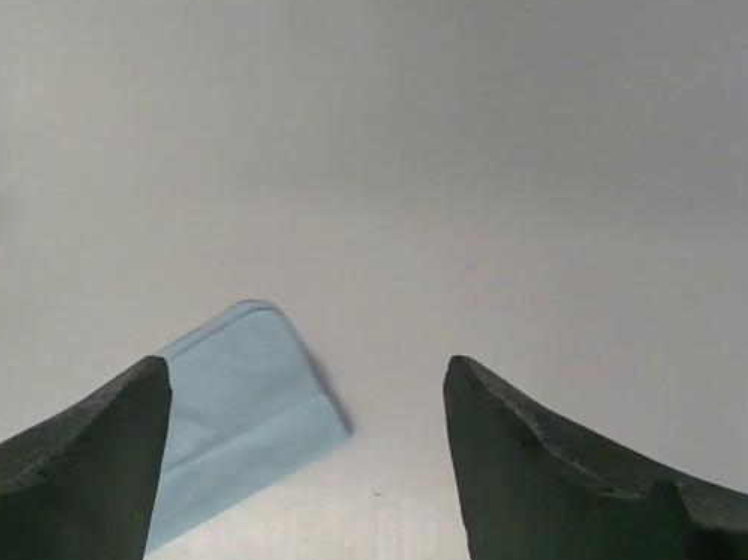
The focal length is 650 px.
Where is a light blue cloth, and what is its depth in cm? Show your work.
Location: (258, 422)
Edge pixels: (170, 346), (252, 494)
Span in the image = √((252 - 170)² + (494 - 346)²) = 169 px
Physical span ≈ 6.9 cm
Distance from the camera = focal length · physical span / span in the image = 650 · 6.9 / 169 = 26.5 cm
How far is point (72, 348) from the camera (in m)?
0.269
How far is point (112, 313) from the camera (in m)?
0.265
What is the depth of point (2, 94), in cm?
26.5
